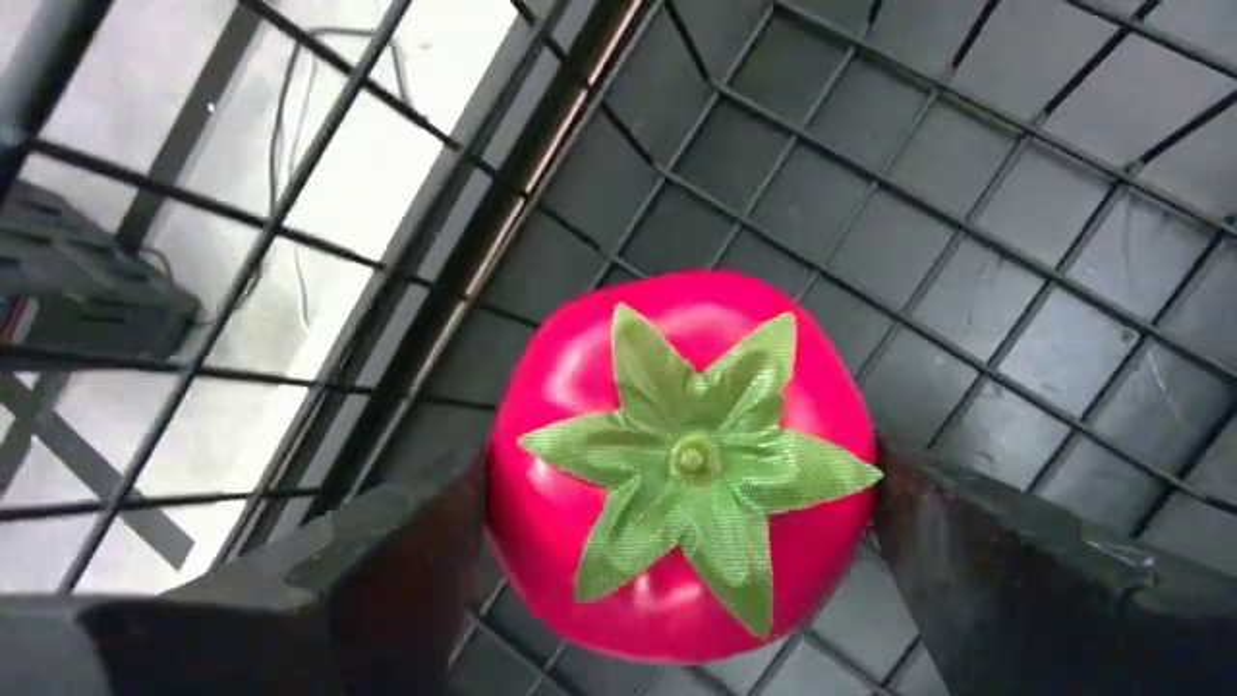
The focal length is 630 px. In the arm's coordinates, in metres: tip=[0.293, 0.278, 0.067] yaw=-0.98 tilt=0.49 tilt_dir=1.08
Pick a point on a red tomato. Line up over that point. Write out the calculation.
Red tomato: at (660, 619)
Where the gripper would land: (681, 463)
Error right in the picture ≈ -0.001 m
Error up in the picture ≈ -0.022 m
Picture right, in the arm's axes = (cos(yaw), sin(yaw)) = (cos(-0.98), sin(-0.98)) = (0.557, -0.830)
Picture up, in the arm's axes = (-sin(yaw), cos(yaw)) = (0.830, 0.557)
Move = error right × picture right + error up × picture up = -0.001 × (0.557, -0.830) + (-0.022) × (0.830, 0.557) = (-0.019, -0.011) m
New position = tip + move = (0.293, 0.278) + (-0.019, -0.011) = (0.274, 0.267) m
Distance to move = √((-0.019)² + (-0.011)²) = 0.022 m
Lined up before moving (within 0.02 m)? 0.022 ≥ 0.02, so no
